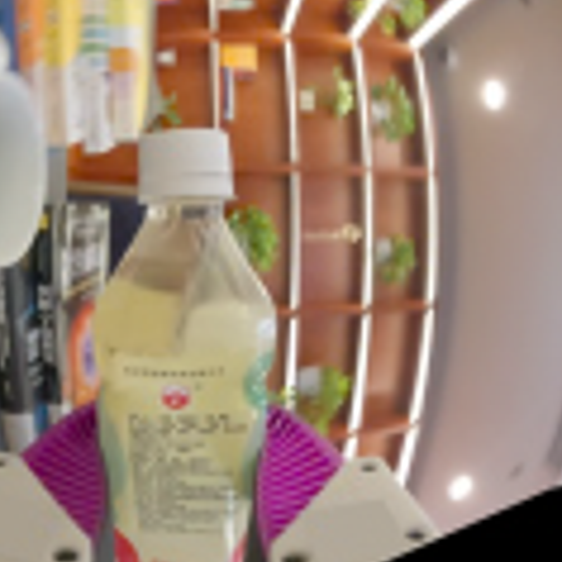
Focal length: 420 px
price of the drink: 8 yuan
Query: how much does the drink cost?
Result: 8 yuan
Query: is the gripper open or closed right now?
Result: closed around a bottle
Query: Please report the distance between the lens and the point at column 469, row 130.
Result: 7.3 feet
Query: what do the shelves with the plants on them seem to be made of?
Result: reddish-brown wood, by the look of it
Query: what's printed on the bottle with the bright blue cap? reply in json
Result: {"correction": "the cap is white, not bright blue", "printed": "lines of small dark text and a small red logo"}
